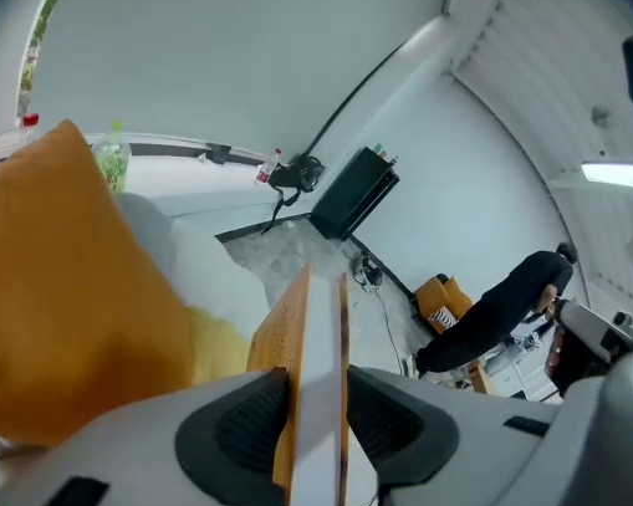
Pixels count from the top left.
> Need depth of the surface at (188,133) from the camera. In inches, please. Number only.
24.1
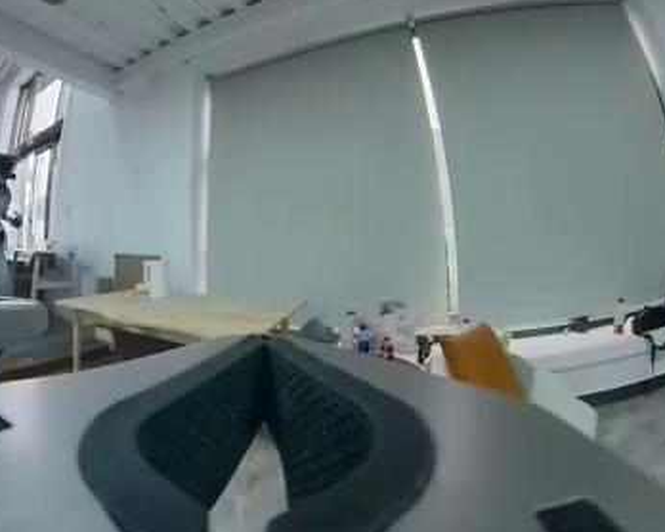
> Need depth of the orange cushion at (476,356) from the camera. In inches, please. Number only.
50.4
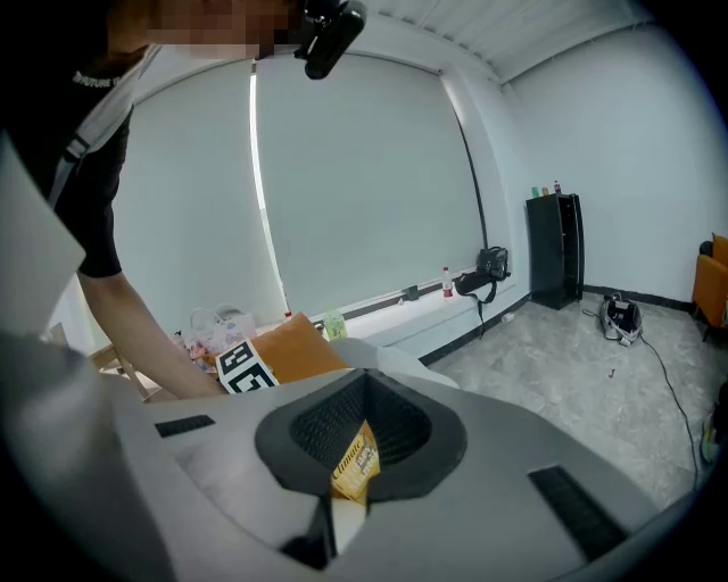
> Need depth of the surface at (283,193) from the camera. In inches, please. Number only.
32.4
